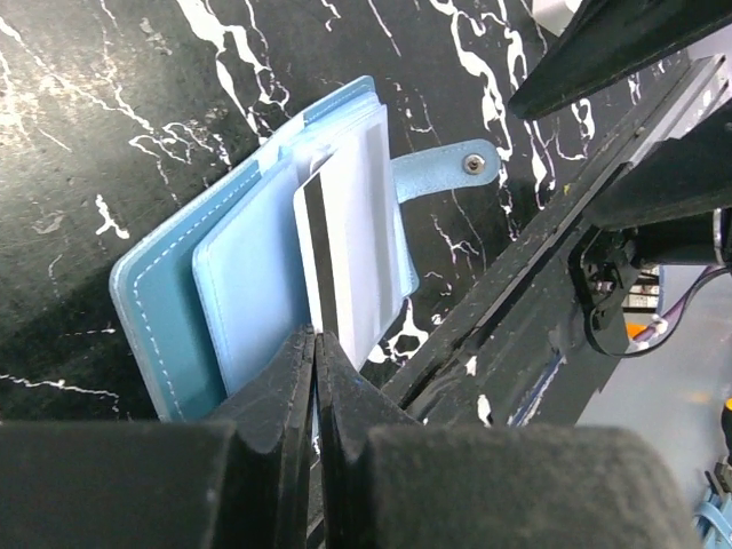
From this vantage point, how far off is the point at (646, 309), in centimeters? about 45.5cm
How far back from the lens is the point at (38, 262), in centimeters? about 14.0cm
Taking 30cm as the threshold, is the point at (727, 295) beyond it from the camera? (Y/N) Y
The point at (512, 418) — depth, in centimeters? about 32.3cm
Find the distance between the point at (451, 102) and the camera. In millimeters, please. about 270mm
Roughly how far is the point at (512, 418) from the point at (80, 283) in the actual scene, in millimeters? about 268mm
